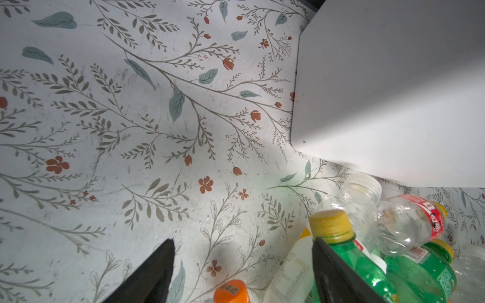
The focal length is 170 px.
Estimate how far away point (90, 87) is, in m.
0.166
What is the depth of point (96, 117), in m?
0.163
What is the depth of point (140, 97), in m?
0.181
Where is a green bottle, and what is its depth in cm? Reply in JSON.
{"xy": [331, 225], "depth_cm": 12.9}
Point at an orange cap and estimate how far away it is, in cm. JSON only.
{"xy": [231, 293], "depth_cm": 14.5}
